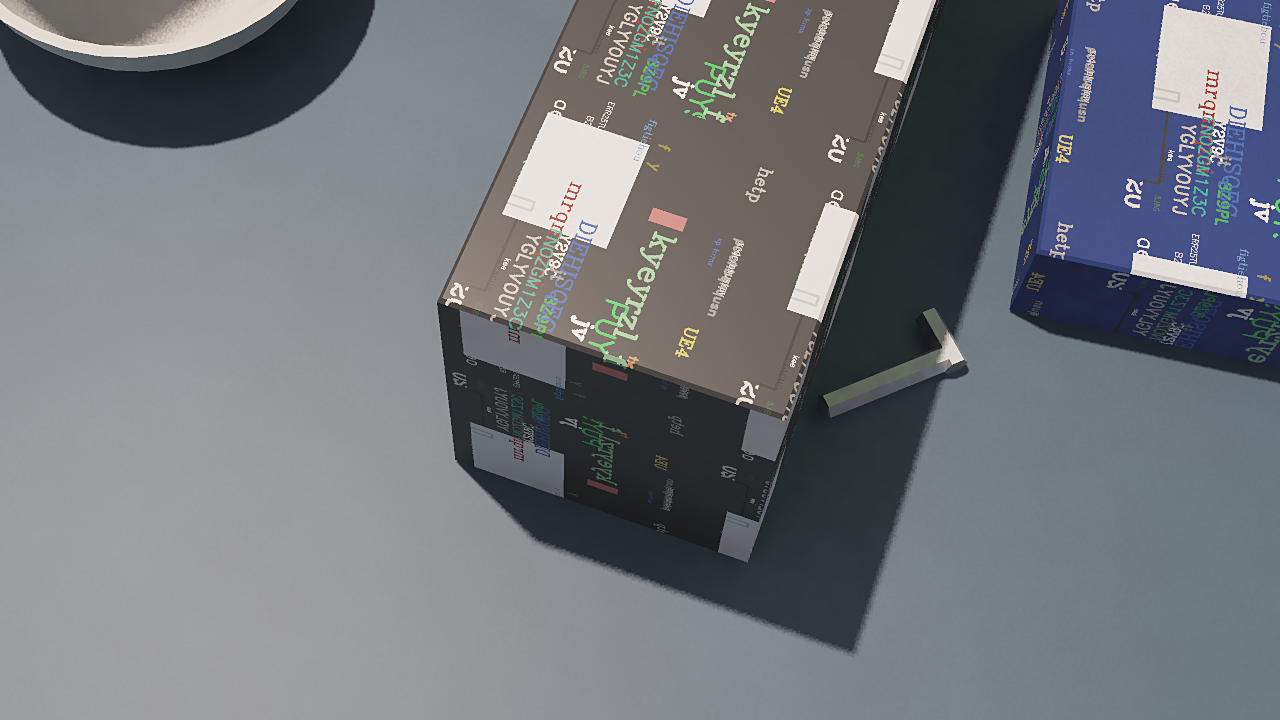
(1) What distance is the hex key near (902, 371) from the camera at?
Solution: 43.6 centimeters
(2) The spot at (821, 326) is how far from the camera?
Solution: 37.0 centimeters
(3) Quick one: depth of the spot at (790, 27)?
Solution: 38.8 centimeters
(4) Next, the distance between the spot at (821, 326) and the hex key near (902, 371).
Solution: 7.1 centimeters
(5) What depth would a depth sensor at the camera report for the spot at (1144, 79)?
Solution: 44.5 centimeters
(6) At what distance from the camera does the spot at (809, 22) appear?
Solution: 38.9 centimeters
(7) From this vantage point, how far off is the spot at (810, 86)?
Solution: 38.2 centimeters
